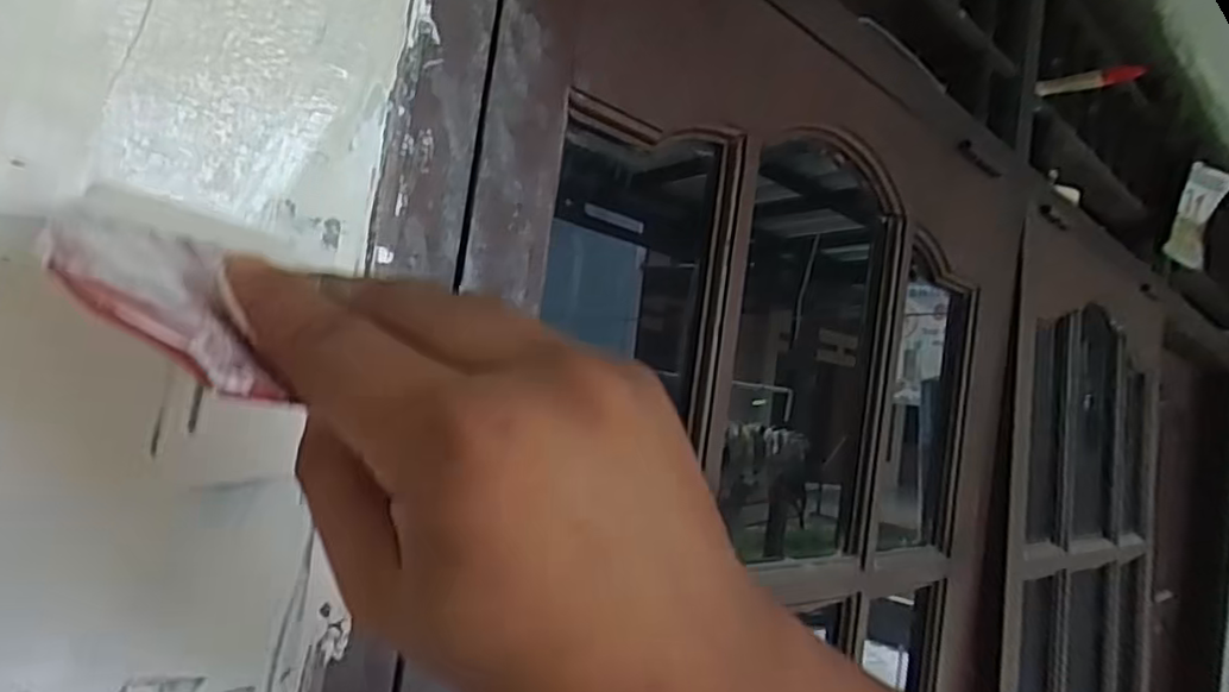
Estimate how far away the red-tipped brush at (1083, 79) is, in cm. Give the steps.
Edges: (1034, 91), (1147, 69)
Actual size across the view ≈ 11.5 cm
Size in the image = √((1147 − 1034)² + (91 − 69)²) = 115 px
Focal length ≈ 790 px
Distance from the camera = focal length × actual size ÷ size in the image = 790 × 11.5 ÷ 115 = 79.0 cm
